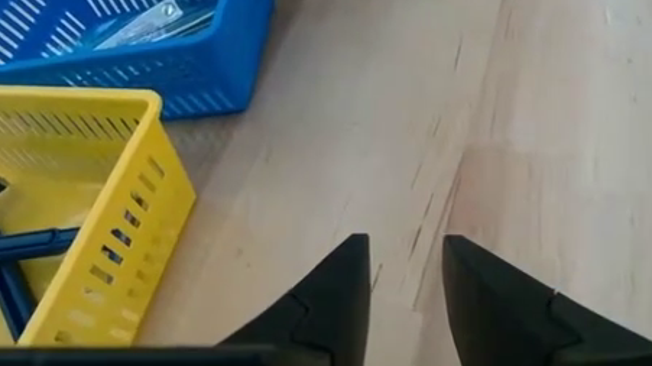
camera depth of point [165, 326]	7.4 inches
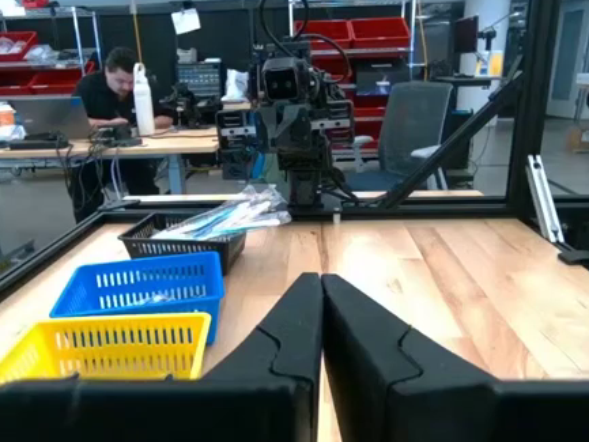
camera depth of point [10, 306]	19.9 inches
